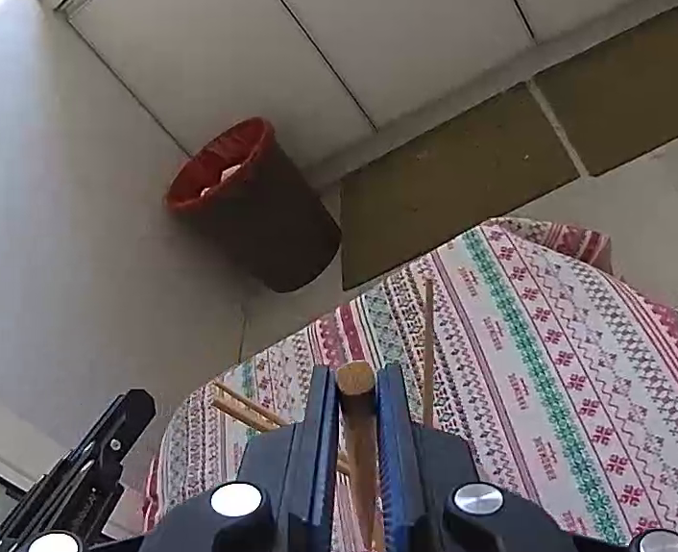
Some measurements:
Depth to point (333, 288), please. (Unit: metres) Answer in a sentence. That's 1.186 m.
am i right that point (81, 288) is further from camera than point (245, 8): Nope
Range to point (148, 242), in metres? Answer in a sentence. I'd say 1.107 m.
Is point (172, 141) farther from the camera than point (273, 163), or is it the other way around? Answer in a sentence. The farther one is point (172, 141).
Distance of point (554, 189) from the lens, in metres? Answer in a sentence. I'd estimate 0.996 m.
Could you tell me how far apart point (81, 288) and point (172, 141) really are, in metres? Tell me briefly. 0.529 m or so.
